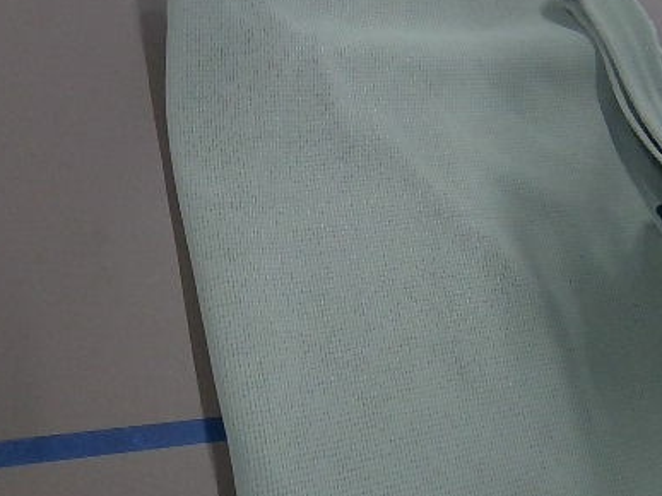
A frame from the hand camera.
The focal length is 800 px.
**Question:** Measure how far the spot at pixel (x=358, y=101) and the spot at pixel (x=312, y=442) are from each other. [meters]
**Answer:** 0.176 meters

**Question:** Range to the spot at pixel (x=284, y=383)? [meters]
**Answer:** 0.340 meters

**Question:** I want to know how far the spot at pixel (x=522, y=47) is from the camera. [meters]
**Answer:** 0.462 meters

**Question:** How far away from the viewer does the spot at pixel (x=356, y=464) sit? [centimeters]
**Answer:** 33.8 centimeters

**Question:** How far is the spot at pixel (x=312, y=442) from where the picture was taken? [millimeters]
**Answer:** 334 millimeters

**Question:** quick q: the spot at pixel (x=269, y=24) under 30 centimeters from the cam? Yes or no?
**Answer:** no

